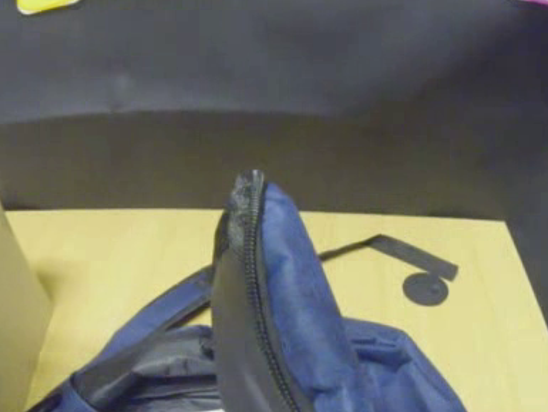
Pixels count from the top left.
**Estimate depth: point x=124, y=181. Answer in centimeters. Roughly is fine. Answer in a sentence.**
The z-distance from the camera to point x=124, y=181 is 66 centimeters.

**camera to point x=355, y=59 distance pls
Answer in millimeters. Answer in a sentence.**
The depth of point x=355, y=59 is 489 millimeters.

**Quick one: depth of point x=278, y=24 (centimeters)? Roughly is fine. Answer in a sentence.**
Measured from the camera, point x=278, y=24 is 48 centimeters away.

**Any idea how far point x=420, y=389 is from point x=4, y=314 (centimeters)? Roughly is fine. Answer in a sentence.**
A straight line from point x=420, y=389 to point x=4, y=314 would be 43 centimeters long.

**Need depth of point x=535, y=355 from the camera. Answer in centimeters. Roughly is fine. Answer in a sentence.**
The camera sees point x=535, y=355 at a depth of 44 centimeters.

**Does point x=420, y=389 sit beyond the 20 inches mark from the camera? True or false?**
false

